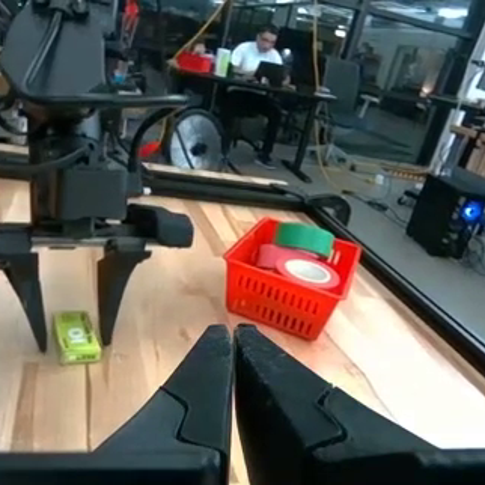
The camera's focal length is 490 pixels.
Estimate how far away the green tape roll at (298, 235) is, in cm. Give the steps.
True span ≈ 5.9 cm
Edges: (278, 231), (332, 244)
Span in the image = √((332 − 278)² + (244 − 231)²) = 56 px
Depth = focal length × true span / span in the image = 490 × 5.9 / 56 = 51.6 cm
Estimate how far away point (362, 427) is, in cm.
6.4
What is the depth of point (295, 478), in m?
0.067
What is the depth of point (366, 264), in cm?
66.7
